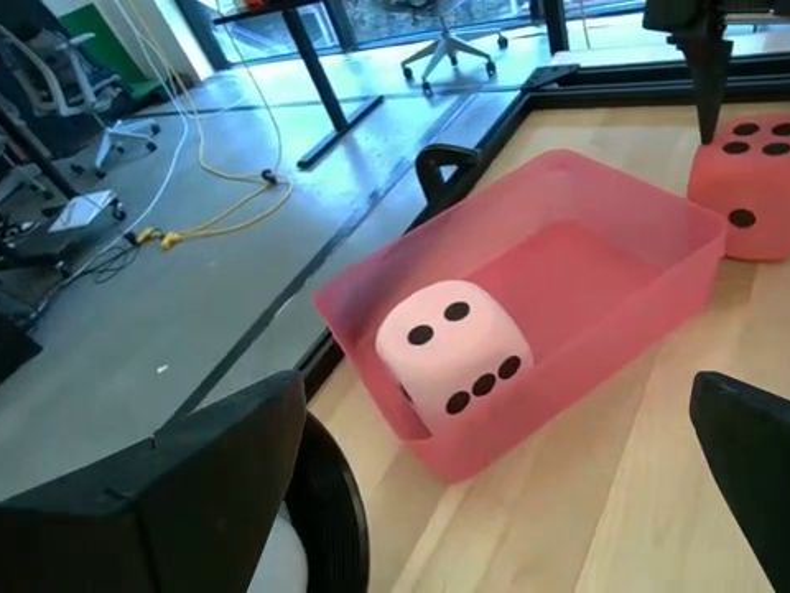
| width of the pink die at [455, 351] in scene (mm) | 78 |
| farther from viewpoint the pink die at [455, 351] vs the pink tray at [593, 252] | pink tray |
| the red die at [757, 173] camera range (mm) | 353 |
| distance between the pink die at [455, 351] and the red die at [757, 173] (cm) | 23.6 |
